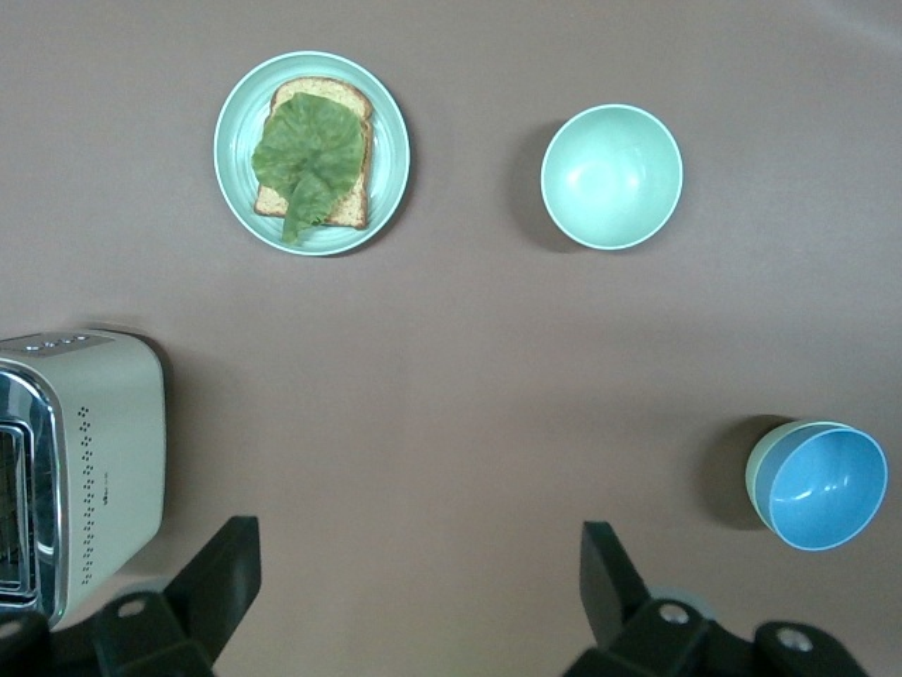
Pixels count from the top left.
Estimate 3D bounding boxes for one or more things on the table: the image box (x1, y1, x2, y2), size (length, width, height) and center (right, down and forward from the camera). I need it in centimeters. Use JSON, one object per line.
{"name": "mint green plate", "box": [214, 51, 410, 255], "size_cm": [19.5, 19.5, 2.0], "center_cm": [-14.2, -18.8, 56.6]}

